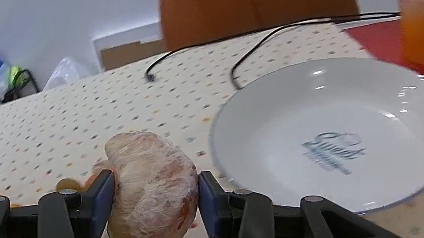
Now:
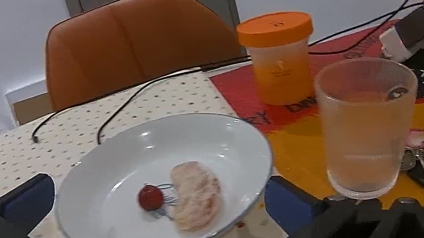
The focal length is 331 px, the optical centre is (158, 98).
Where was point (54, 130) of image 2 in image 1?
[174, 69]
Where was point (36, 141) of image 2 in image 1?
[152, 80]
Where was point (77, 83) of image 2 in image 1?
[193, 24]
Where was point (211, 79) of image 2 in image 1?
[347, 31]
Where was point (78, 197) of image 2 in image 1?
[233, 139]
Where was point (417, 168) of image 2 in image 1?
out of view
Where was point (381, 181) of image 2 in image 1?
out of view
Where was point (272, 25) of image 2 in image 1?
out of view
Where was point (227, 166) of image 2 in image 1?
[397, 118]
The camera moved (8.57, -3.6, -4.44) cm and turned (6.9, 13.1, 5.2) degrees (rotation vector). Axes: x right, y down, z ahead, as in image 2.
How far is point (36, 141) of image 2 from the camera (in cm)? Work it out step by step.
Same point in image 1: (152, 80)
Lens distortion: too large to triangulate
Depth by eye ~ 53.3 cm
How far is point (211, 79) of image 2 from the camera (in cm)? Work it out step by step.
Same point in image 1: (347, 31)
Lens distortion: too large to triangulate
Depth by eye ~ 56.9 cm
